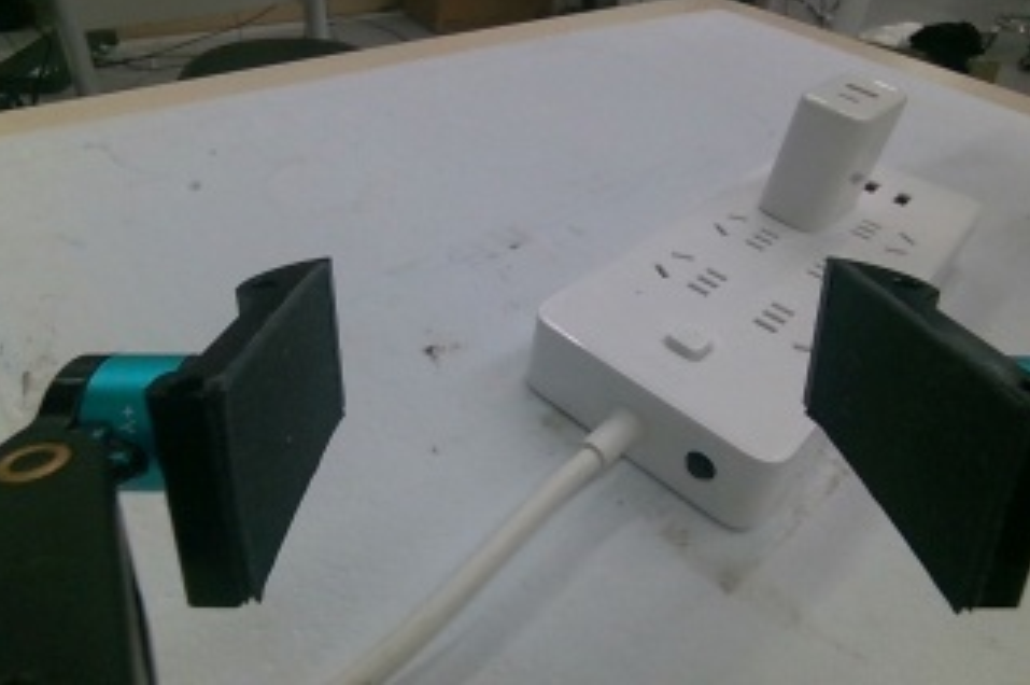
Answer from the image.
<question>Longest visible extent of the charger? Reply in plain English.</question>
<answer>It's 64 millimeters long.</answer>
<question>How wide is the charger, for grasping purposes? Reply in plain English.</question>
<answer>About 36 millimeters across.</answer>
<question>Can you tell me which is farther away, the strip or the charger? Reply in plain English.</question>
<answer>My answer is the charger.</answer>
